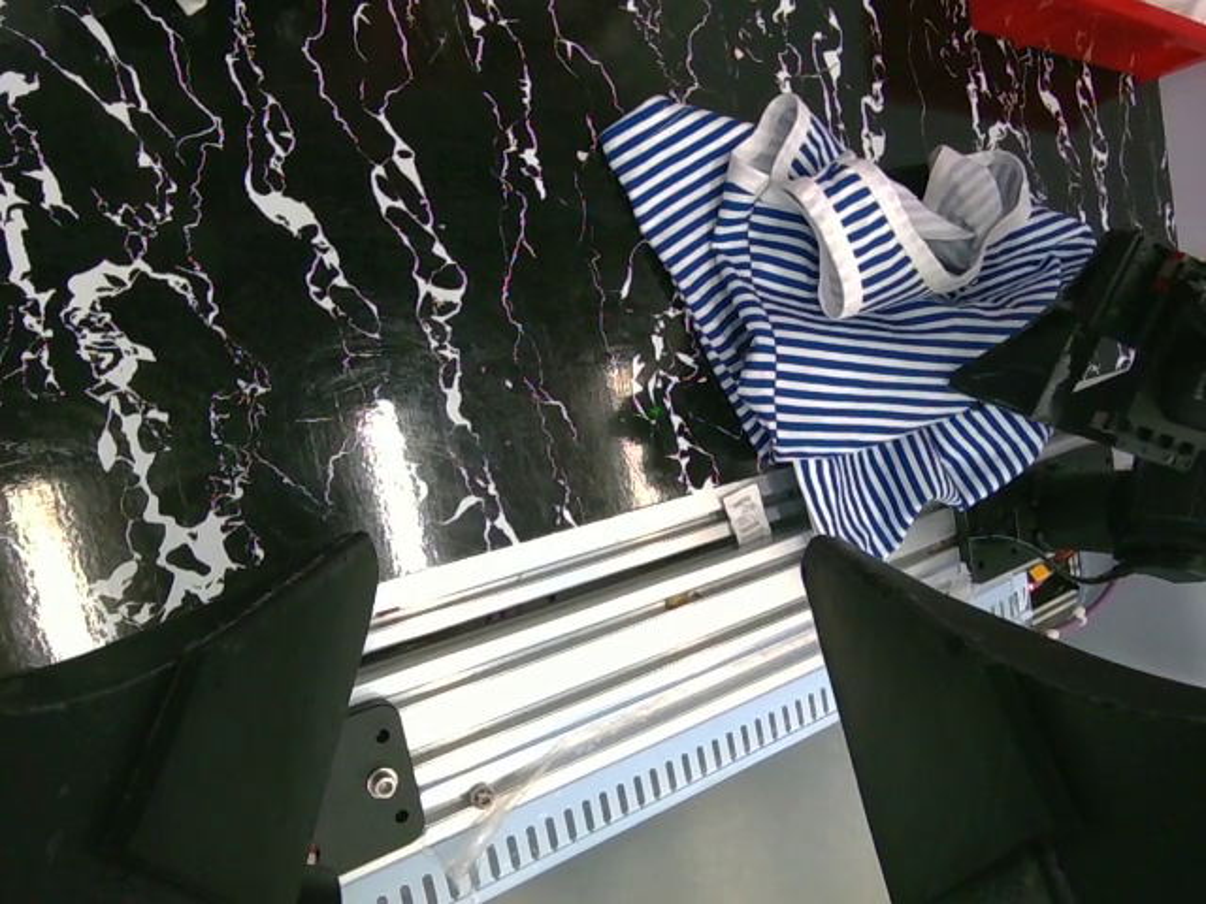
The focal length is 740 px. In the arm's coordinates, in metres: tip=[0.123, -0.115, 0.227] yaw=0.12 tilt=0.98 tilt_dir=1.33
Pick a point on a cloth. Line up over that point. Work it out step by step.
Cloth: at (839, 292)
Where the gripper would land: (378, 507)
Offset right in the image ≈ 0.236 m
Offset up in the image ≈ 0.121 m
Image right, in the arm's axes = (cos(yaw), sin(yaw)) = (cos(0.12), sin(0.12)) = (0.993, 0.120)
Image up, in the arm's axes = (-sin(yaw), cos(yaw)) = (-0.120, 0.993)
Move = offset right × image right + offset up × image up = 0.236 × (0.993, 0.120) + 0.121 × (-0.120, 0.993) = (0.220, 0.148) m
Goal = tip + move = (0.123, -0.115) + (0.220, 0.148) = (0.343, 0.033) m
Length of the move = √(0.220² + 0.148²) = 0.265 m
Lined up already (within 0.02 m)? 0.265 ≥ 0.02, so no
